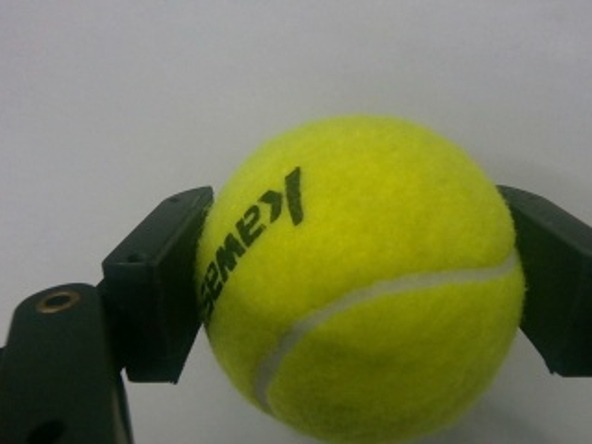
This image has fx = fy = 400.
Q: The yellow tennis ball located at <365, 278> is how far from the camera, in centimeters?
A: 6.1 centimeters.
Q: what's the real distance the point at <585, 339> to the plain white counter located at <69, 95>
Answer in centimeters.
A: 24.1 centimeters.
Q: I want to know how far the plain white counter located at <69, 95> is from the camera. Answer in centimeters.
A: 21.5 centimeters.
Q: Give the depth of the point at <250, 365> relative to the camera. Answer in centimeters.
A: 7.2 centimeters.
